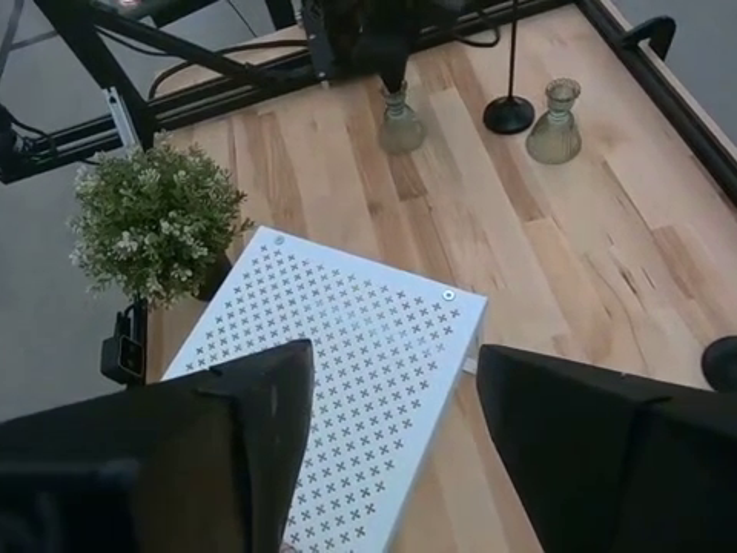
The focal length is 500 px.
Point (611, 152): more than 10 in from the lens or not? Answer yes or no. Yes.
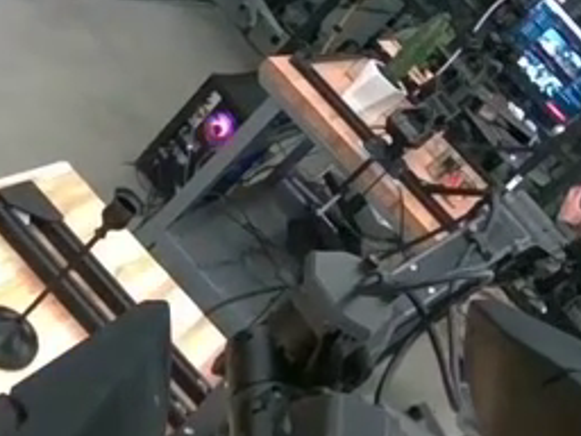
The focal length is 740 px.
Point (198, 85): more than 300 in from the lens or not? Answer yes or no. No.
